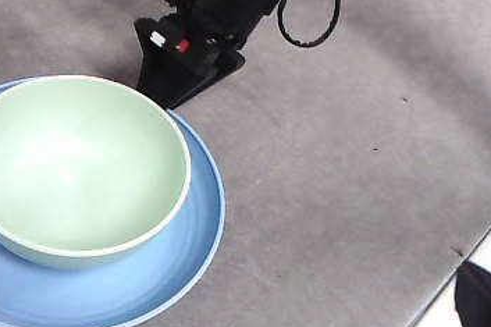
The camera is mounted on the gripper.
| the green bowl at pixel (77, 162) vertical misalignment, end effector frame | down 10.5 cm |
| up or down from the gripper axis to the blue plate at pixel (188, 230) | down |
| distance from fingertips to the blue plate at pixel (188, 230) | 31.1 cm |
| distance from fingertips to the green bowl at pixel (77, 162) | 34.0 cm |
